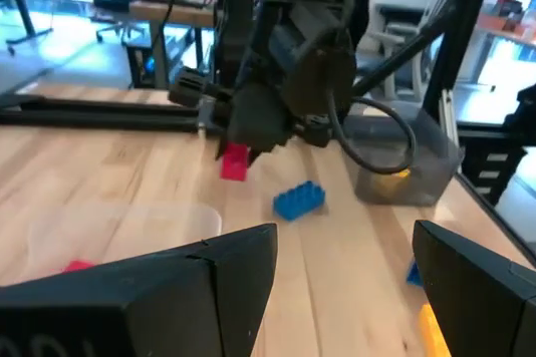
A puck slides from the yellow block at [430, 335] horizontally toward the right border of the image. Will it go over the image's central vertical line? -> no
If the yellow block at [430, 335] slid steadily leftward across the picture while the blue block at [301, 200] stayed put, would their side-to-side gap shrink at first? -> yes
If the blue block at [301, 200] and the yellow block at [430, 335] were lined up directly in front of the lens without changing how far each is from it, which would stay fully visible, the yellow block at [430, 335] or the blue block at [301, 200]? -> the yellow block
